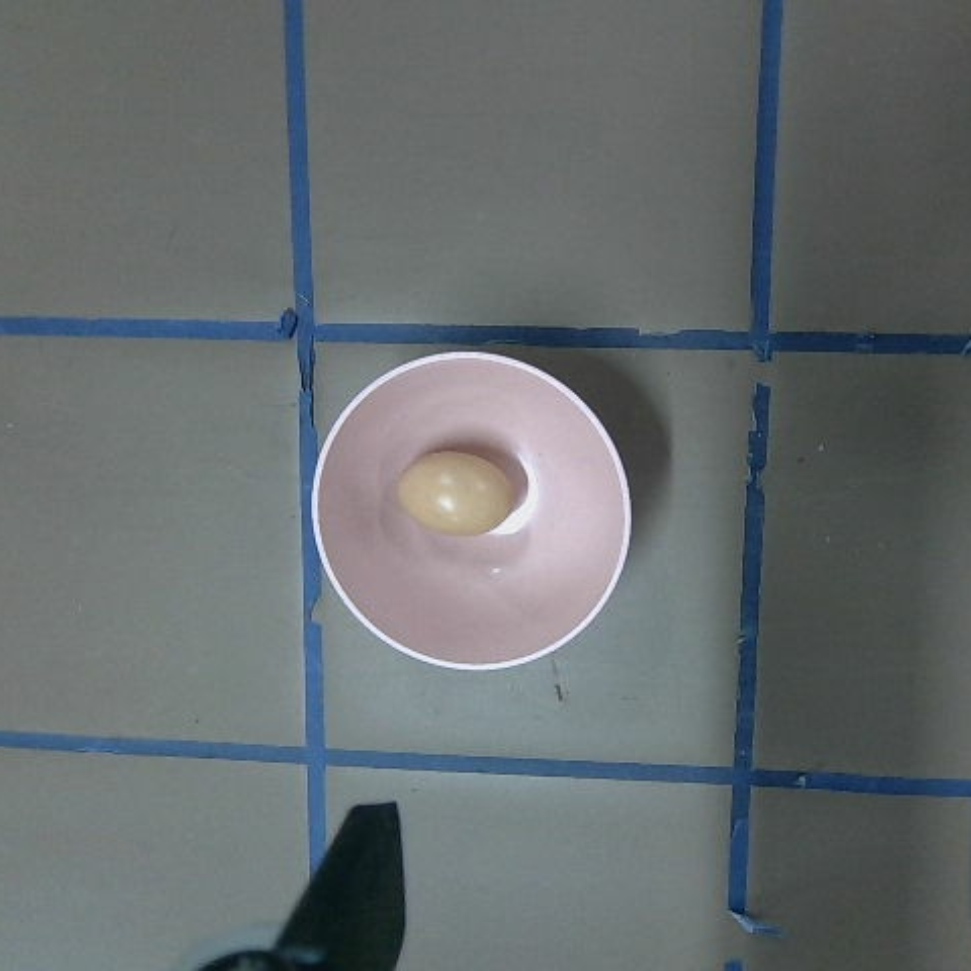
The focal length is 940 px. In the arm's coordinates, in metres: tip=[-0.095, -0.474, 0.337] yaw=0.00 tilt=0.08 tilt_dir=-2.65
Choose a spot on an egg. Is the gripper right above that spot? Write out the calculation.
Egg: pixel (456, 494)
Where the gripper would land: (676, 505)
Offset right in the image ~ -0.110 m
Offset up in the image ~ 0.011 m
Image right, in the arm's axes = (cos(yaw), sin(yaw)) = (cos(0.00), sin(0.00)) = (1.000, 0.000)
Image up, in the arm's axes = (-sin(yaw), cos(yaw)) = (0.000, 1.000)
Move = offset right * image right + offset up * image up = -0.110 * (1.000, 0.000) + 0.011 * (0.000, 1.000) = (-0.110, 0.011) m
Target = tip + move = (-0.095, -0.474) + (-0.110, 0.011) = (-0.205, -0.463) m
Distance to move = sqrt((-0.110)**2 + 0.011**2) = 0.111 m
Lined up (within 0.02 m)? 0.111 >= 0.02, so no
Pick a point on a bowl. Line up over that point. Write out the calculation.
Bowl: pixel (496, 597)
Where the gripper would land: (676, 505)
Offset right in the image ~ -0.095 m
Offset up in the image ~ -0.047 m
Image right, in the arm's axes = (cos(yaw), sin(yaw)) = (cos(0.00), sin(0.00)) = (1.000, 0.000)
Image up, in the arm's axes = (-sin(yaw), cos(yaw)) = (0.000, 1.000)
Move = offset right * image right + offset up * image up = -0.095 * (1.000, 0.000) + (-0.047) * (0.000, 1.000) = (-0.095, -0.047) m
Target = tip + move = (-0.095, -0.474) + (-0.095, -0.047) = (-0.190, -0.521) m
Distance to move = sqrt((-0.095)**2 + (-0.047)**2) = 0.106 m
Lined up before moving (within 0.02 m)? 0.106 >= 0.02, so no
